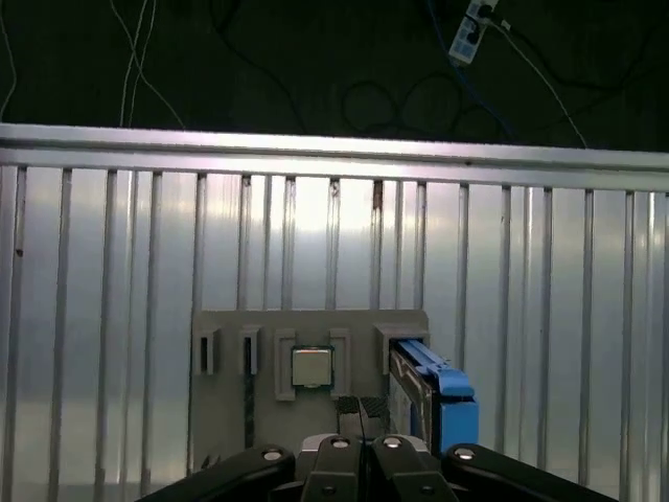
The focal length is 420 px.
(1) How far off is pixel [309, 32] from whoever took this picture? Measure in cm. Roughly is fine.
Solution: 121 centimeters
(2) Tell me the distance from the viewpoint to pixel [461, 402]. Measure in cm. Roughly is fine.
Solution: 22 centimeters
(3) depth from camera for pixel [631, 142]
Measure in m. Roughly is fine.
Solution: 1.27 meters
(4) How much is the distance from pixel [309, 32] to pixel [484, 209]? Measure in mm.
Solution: 1049 millimeters
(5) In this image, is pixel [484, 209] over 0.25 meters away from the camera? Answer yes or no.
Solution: yes
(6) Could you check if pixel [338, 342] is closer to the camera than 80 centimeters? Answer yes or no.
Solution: yes
